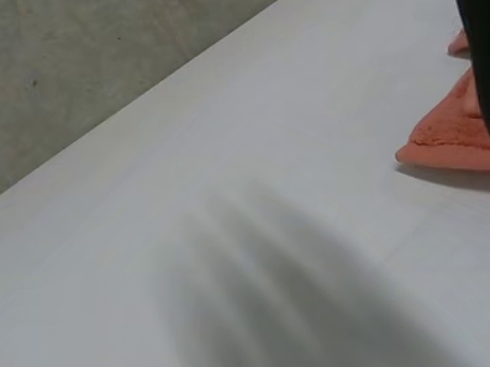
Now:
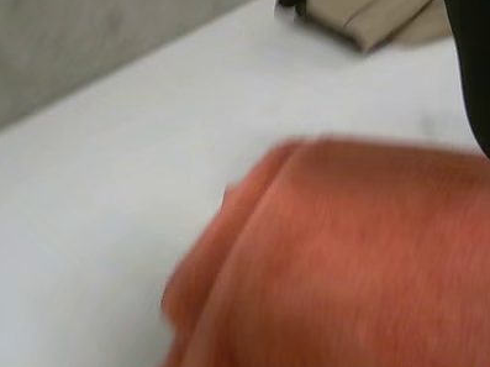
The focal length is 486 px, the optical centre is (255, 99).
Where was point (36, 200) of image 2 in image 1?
[243, 91]
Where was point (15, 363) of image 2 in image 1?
[263, 188]
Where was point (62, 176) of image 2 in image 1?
[260, 71]
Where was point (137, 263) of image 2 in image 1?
[352, 110]
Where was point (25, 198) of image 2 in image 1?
[232, 92]
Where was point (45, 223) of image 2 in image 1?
[256, 103]
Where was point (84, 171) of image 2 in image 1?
[279, 64]
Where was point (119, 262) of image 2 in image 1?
[334, 113]
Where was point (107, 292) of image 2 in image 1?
[331, 133]
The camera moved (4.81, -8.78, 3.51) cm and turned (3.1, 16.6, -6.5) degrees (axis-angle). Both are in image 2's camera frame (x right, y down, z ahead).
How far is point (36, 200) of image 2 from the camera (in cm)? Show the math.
In image 1: (243, 91)
Lens distortion: small
Without the rotation = (243, 91) rotated by (-3.1, -16.6, 6.5) degrees = (97, 108)
Shift in y = 108 - 200 = -92 px
Pixels from centre = 108 - 99 = 9 px
Depth = (focal length × move down - pixels from centre × move ahead) / shift = (486 × (-8.78) - 9 × 3.51) / (-92) = (-4267.08 - 31.59) / (-92) = -4298.67 / (-92) = 46.7 cm
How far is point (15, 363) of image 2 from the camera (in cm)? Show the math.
In image 1: (263, 188)
Lens distortion: small
Without the rotation = (263, 188) rotated by (-3.1, -16.6, 6.5) degrees = (106, 212)
Shift in y = 212 - 363 = -151 px
Pixels from centre = 212 - 99 = 113 px
Depth = (focal length × move down - pixels from centre × move ahead) / shift = (486 × (-8.78) - 113 × 3.51) / (-151) = (-4267.08 - 396.63) / (-151) = -4663.71 / (-151) = 30.9 cm
